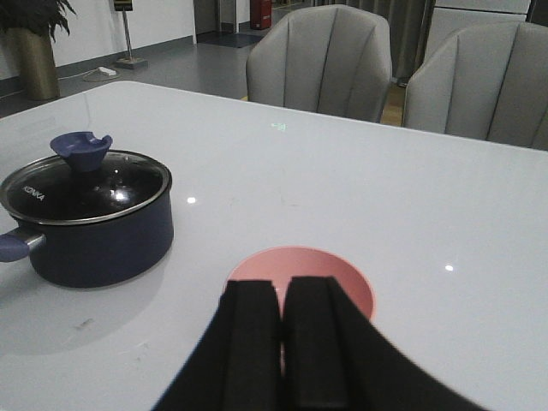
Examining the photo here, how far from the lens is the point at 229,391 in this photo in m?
0.070

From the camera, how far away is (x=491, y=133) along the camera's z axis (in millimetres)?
1214

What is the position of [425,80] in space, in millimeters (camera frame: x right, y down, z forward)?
(429, -318, 1176)

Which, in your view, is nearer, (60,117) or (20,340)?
(20,340)

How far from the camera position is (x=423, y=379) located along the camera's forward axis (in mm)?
68

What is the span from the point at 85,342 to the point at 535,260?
1.669 feet

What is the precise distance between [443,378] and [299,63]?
120.8cm

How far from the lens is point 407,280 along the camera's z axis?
18.73 inches

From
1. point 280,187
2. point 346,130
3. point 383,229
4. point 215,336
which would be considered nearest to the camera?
point 215,336

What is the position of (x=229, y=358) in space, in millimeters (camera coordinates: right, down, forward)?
(-8, 30, 78)

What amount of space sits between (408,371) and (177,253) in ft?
1.522

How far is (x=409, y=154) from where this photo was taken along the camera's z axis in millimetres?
769

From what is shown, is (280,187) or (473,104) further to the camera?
(473,104)

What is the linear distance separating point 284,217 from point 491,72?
91.6cm

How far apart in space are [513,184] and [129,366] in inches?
24.35

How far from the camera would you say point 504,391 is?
35.8 cm

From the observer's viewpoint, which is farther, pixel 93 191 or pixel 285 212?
pixel 285 212

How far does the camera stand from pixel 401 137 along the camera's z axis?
0.841m

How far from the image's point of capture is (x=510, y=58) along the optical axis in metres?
1.161

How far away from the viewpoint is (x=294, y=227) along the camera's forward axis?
0.563 m

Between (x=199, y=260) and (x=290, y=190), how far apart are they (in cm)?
20.7

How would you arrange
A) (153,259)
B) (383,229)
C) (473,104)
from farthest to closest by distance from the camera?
(473,104) > (383,229) > (153,259)

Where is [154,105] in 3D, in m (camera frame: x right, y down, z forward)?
(-0.270, -0.208, 0.979)
